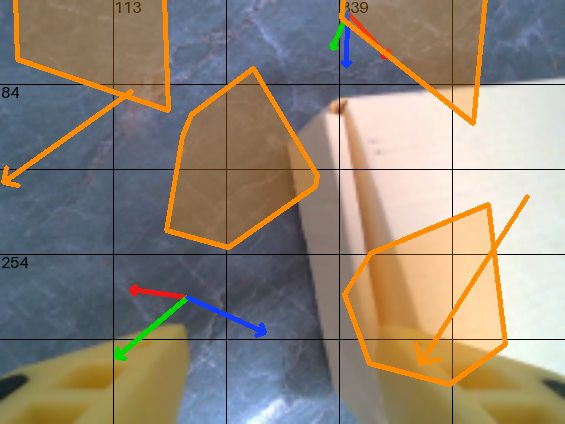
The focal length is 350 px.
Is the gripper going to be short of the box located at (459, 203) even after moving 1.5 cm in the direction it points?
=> yes
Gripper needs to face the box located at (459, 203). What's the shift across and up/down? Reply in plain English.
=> Needs 5.5 cm to the right and 2.8 cm up to point at the box located at (459, 203).
